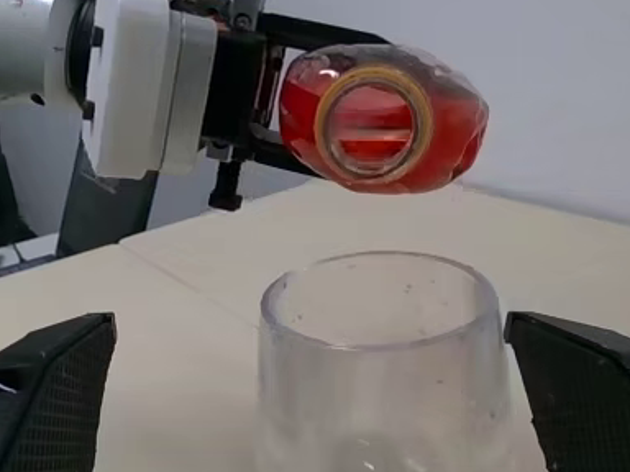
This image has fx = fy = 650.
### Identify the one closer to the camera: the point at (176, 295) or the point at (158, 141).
the point at (158, 141)

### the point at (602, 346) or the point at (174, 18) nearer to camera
the point at (602, 346)

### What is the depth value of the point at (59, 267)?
0.687m

